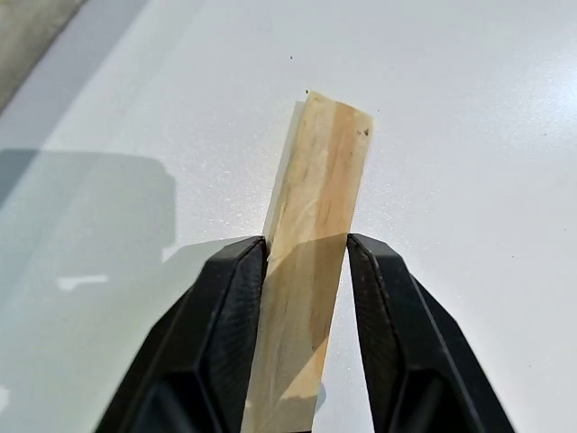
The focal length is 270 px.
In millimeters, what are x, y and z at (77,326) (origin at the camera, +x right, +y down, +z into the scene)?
(-75, 32, 92)

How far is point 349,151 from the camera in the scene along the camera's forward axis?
0.10m

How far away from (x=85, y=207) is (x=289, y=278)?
73 millimetres

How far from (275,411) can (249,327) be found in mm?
33

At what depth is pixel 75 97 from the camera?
9.1 cm

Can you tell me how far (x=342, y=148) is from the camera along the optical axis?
103mm

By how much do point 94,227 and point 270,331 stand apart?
0.228 feet

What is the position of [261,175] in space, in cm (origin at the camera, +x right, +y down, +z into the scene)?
(-1.5, -2.1, 10.6)

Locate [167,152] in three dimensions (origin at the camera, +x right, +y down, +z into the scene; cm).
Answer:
(-4.8, -2.8, 9.8)

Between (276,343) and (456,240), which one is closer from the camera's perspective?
(276,343)

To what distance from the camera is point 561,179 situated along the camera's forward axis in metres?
0.14

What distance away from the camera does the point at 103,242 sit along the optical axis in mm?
94

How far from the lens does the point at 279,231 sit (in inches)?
3.82

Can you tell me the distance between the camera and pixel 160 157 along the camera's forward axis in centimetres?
9.8

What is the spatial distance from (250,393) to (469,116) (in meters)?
0.14

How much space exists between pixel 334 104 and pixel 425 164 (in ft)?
0.16

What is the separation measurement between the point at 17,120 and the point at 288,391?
0.407 feet

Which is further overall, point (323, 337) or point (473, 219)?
point (473, 219)

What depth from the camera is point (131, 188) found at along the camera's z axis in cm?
9.6

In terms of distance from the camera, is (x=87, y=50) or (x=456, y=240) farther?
(x=456, y=240)

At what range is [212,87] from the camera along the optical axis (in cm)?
10.1
